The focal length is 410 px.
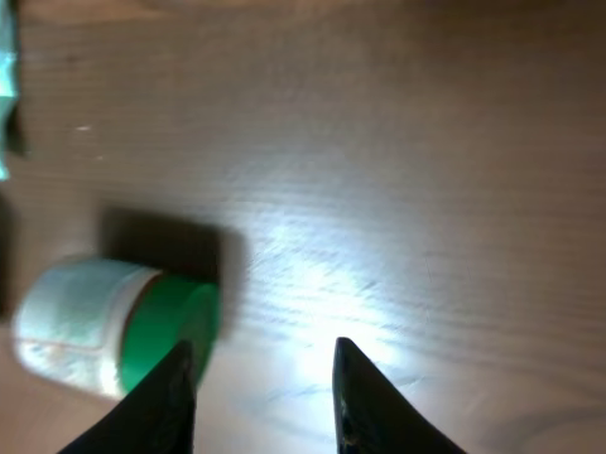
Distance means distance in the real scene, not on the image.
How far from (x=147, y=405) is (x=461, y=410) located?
20.4 centimetres

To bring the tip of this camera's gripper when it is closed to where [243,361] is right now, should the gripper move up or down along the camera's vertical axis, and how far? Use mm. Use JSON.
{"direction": "down", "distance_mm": 47}

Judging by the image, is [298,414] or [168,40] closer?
[168,40]

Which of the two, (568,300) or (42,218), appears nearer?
(568,300)

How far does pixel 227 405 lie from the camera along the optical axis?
260 mm

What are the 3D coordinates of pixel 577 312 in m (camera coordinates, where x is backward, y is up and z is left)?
(-0.195, -0.038, -0.121)

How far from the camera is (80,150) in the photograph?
0.715 ft

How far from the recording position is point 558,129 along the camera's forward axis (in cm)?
17.1

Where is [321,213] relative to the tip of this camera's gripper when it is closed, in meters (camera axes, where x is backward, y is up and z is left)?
(-0.108, 0.041, -0.019)

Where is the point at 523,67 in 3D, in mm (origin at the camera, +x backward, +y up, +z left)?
(-166, 62, -84)

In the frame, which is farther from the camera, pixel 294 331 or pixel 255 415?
pixel 255 415

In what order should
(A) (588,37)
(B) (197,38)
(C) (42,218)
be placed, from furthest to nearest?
(C) (42,218)
(B) (197,38)
(A) (588,37)

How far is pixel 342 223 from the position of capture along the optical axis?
202mm

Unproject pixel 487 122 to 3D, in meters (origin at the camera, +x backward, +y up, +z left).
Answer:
(-0.175, 0.043, -0.075)

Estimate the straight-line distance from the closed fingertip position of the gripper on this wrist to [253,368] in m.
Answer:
0.160

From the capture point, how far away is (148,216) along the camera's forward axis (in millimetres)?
223

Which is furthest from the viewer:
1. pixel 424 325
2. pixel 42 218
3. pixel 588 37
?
pixel 42 218

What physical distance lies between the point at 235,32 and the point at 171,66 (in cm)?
3.6

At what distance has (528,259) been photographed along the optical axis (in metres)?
0.191

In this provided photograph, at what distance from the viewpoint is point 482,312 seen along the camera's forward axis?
0.203m

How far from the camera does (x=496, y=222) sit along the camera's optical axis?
0.616 ft

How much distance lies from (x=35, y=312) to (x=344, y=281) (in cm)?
15.2

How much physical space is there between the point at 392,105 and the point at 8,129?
0.215m

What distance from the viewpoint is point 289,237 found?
21.0 cm

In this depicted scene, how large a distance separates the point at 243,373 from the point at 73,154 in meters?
0.163

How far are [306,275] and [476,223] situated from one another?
0.084m

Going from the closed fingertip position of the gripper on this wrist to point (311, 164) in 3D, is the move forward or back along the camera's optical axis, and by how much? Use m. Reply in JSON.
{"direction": "forward", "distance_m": 0.101}
